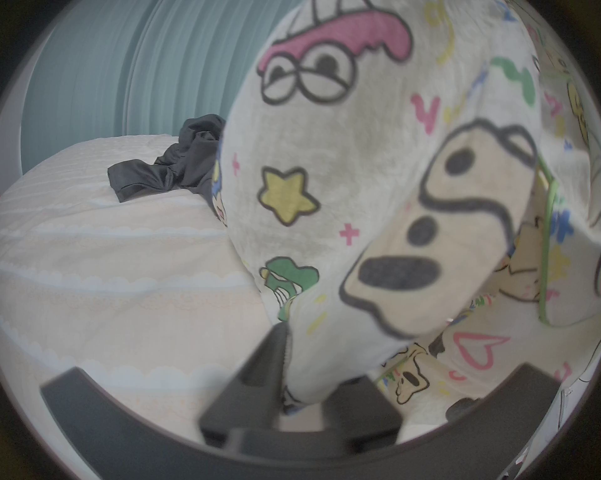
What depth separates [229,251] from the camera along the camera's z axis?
6.53 inches

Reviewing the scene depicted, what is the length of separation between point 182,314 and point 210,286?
0.109 ft

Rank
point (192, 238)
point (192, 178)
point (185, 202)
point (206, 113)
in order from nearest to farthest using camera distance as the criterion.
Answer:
point (192, 238) → point (185, 202) → point (192, 178) → point (206, 113)

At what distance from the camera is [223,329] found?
0.333 feet

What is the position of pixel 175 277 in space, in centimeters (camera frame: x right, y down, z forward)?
(-10.6, 3.3, 11.6)

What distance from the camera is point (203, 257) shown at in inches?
5.72

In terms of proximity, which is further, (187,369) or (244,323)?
(244,323)

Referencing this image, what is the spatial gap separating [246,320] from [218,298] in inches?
1.16

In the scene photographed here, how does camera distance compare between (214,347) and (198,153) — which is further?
(198,153)

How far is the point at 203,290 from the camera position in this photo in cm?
11.9

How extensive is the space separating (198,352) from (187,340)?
1.2cm

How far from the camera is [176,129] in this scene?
35.48 inches

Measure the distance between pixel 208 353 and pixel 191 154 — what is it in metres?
0.277

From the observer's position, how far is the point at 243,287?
0.136 m

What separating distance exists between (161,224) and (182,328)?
13.4cm

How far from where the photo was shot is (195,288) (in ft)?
0.384

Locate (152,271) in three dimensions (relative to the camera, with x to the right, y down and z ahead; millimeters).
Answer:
(-128, 28, 110)

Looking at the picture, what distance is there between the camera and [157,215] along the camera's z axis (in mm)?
166

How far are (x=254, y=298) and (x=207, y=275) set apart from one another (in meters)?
0.047

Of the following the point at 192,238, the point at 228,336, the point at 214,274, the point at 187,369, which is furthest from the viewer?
the point at 192,238

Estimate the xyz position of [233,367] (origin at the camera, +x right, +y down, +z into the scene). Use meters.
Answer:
(-0.042, 0.082, 0.083)

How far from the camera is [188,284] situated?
117 millimetres

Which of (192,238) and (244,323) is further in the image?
(192,238)
